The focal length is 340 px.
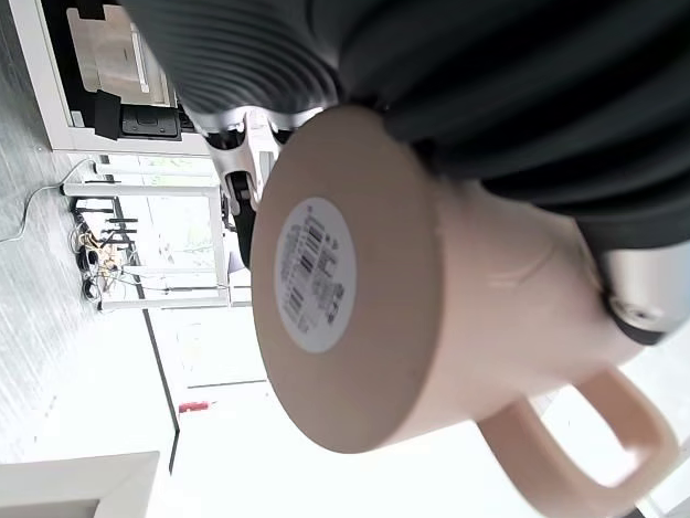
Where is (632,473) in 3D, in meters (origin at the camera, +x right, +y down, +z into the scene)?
(0.075, 0.056, 0.085)

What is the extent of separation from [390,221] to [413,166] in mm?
11

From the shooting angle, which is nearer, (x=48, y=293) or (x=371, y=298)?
(x=371, y=298)

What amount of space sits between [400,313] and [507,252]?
26mm

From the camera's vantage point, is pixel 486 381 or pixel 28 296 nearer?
pixel 486 381

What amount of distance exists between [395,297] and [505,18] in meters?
0.048

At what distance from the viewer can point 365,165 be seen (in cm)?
7.3

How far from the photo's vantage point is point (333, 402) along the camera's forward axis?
0.085m

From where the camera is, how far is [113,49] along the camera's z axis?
1.167 m

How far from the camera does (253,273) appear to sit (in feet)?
0.376

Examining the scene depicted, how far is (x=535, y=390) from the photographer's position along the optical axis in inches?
3.48

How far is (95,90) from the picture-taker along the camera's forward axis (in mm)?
1285

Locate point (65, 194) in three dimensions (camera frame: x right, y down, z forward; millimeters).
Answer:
(-1277, -291, 1596)

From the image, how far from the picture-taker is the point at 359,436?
7.9 cm

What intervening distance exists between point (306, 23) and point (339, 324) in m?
0.061

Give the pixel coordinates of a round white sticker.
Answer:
[317,276]

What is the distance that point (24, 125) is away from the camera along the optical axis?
4.382 feet
